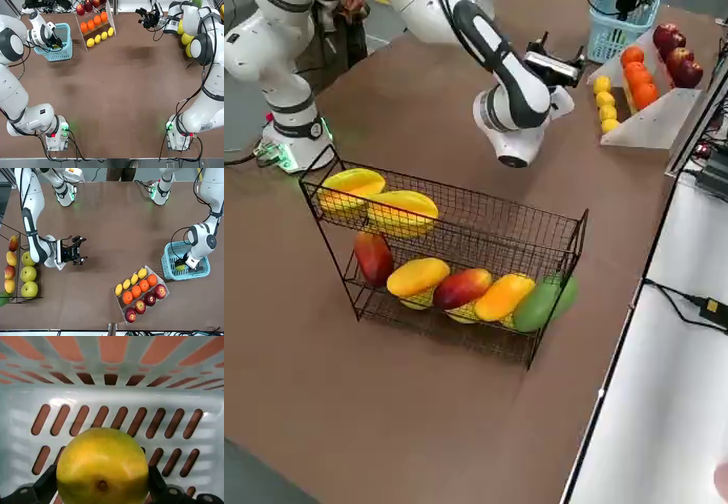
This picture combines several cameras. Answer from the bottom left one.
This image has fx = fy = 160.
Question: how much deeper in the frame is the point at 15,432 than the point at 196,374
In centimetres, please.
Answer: 8.0 cm farther.

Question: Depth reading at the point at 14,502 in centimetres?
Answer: It's 9.1 cm away.

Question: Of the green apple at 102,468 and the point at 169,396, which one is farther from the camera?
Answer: I think the point at 169,396.

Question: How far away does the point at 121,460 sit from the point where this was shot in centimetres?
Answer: I'd say 11.7 cm.

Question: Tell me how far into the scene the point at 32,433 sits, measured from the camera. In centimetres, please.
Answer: Roughly 18.7 cm from the viewpoint.

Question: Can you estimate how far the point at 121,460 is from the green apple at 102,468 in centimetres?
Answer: The distance is about 1.4 cm.

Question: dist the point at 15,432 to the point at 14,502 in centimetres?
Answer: Around 11.2 cm, point to point.

